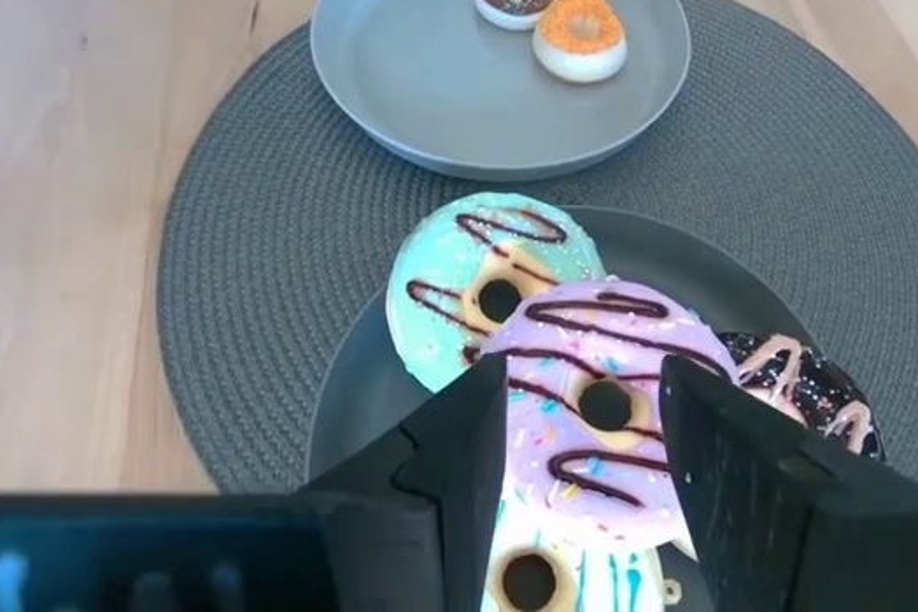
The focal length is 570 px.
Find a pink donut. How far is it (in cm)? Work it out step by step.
Location: (587, 411)
Endpoints: (557, 517), (634, 284)
Size in the image = √((634 − 557)² + (517 − 284)²) = 245 px
True size ≈ 7.4 cm
Distance from the camera = focal length × true size / size in the image = 570 × 7.4 / 245 = 17.2 cm
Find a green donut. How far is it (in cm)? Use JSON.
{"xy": [484, 281], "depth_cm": 20.4}
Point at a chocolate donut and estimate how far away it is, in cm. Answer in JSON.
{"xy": [808, 393], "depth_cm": 18.9}
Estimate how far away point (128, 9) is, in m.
0.315
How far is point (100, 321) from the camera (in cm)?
22.9
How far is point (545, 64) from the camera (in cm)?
29.6
